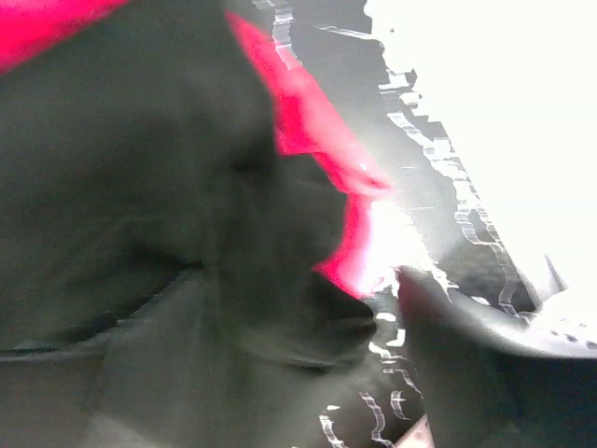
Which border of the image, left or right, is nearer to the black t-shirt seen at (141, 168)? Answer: left
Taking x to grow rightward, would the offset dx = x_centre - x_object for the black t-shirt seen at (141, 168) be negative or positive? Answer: positive
